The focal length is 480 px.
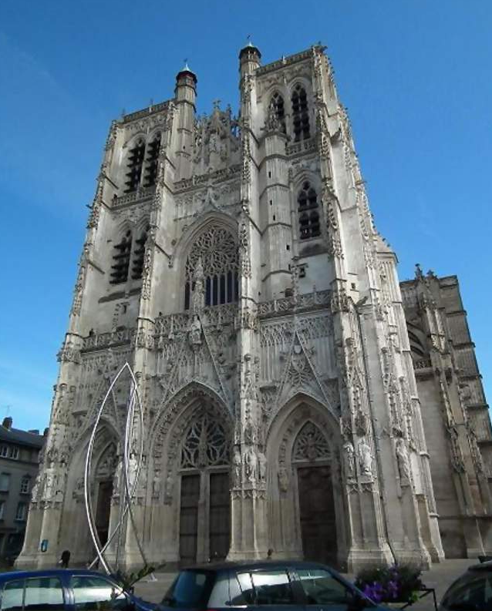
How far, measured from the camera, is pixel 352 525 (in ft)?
49.9

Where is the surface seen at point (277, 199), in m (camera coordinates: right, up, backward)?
(1.57, 5.30, -23.98)

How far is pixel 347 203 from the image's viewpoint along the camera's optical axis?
23059 millimetres

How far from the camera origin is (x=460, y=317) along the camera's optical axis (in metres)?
32.8

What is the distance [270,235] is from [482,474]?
15.6m

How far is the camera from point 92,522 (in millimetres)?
19984

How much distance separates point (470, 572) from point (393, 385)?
45.0 feet

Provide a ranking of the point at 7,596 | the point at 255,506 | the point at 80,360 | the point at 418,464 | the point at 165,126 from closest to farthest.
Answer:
the point at 7,596 → the point at 255,506 → the point at 418,464 → the point at 80,360 → the point at 165,126

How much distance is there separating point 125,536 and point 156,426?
4.31m

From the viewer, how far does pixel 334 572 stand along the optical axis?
5.41 metres

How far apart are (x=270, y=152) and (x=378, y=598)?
2233 centimetres

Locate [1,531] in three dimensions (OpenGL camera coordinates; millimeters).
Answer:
(-16656, -15367, -32380)

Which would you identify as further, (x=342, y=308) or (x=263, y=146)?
(x=263, y=146)

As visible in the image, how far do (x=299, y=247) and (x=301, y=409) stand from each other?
26.6 ft

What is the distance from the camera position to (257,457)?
17432mm

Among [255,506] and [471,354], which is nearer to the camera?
[255,506]

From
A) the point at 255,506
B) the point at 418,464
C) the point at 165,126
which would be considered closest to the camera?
the point at 255,506

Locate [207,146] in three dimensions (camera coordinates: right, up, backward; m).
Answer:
(-2.32, 9.71, -29.07)

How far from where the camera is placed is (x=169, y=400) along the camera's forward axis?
20416 mm

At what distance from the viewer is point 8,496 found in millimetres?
33512

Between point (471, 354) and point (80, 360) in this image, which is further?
point (471, 354)

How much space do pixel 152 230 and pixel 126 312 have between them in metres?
4.49

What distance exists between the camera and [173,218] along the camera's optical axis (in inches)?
1056
